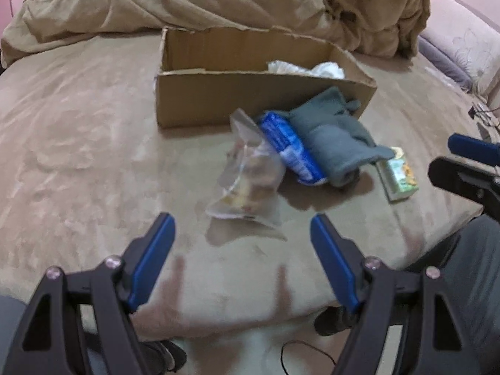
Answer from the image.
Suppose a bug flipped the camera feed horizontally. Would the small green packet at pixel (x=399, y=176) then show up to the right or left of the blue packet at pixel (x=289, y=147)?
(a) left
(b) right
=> (a)
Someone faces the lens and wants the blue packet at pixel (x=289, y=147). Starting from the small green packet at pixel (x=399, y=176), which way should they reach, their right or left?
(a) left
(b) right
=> (b)
